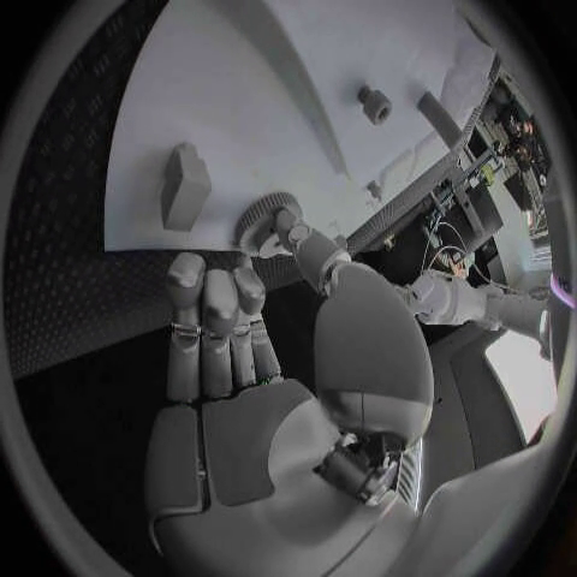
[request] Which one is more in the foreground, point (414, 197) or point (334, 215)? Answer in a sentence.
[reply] Point (334, 215) is nearer.
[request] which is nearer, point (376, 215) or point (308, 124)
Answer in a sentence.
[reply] Point (308, 124) is closest.
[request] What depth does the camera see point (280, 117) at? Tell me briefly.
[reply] Close to 6.7 centimetres.
